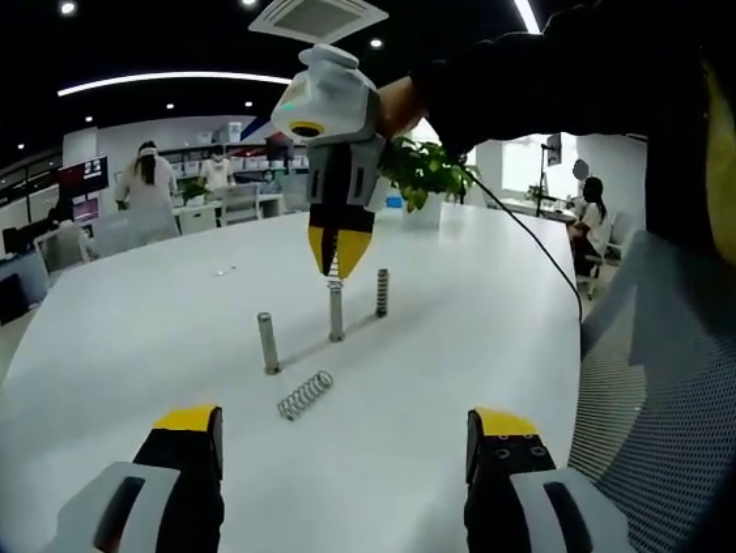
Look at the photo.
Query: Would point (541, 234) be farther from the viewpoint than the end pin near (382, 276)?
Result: yes
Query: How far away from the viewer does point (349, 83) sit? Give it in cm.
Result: approx. 16.9 cm
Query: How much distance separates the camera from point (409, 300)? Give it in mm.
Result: approx. 389 mm
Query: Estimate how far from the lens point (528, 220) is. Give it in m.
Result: approx. 1.370 m
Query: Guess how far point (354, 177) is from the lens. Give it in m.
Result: approx. 0.230 m
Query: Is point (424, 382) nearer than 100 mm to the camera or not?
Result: no
